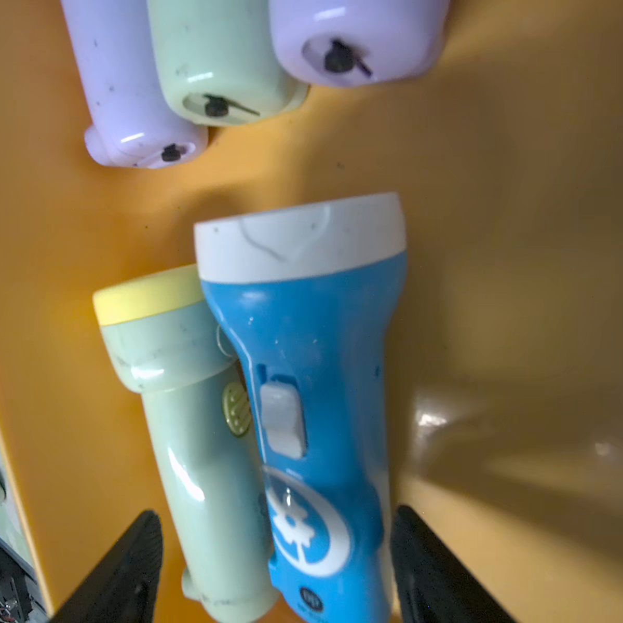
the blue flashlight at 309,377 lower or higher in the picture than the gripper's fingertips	Higher
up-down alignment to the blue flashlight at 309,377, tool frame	Up 0.04 m
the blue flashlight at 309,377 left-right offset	Right 0.01 m
